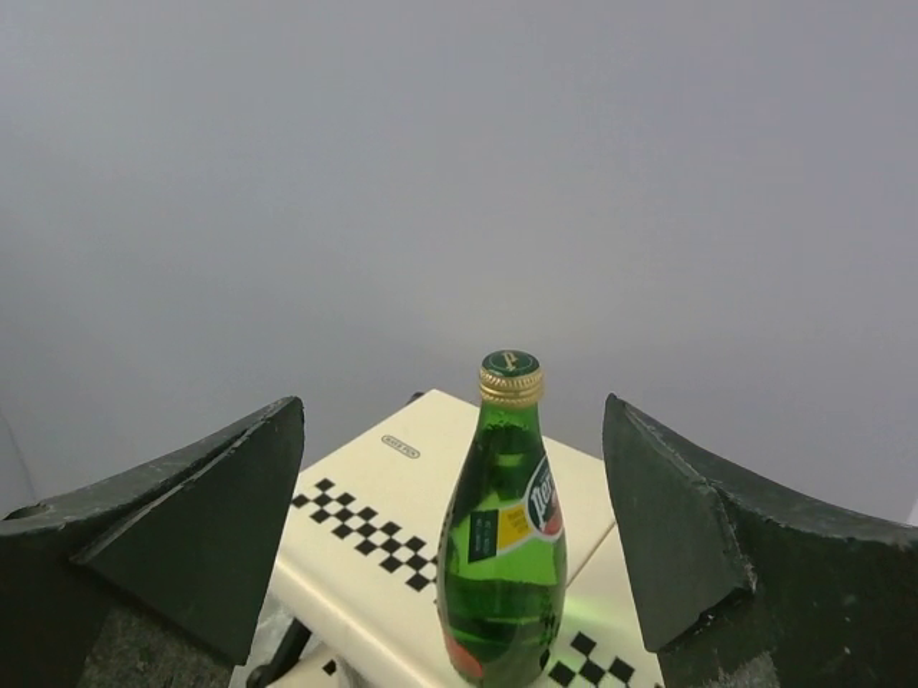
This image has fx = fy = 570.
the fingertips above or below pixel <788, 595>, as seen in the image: Above.
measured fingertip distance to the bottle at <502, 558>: 138 millimeters.
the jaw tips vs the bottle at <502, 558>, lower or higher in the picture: Higher.
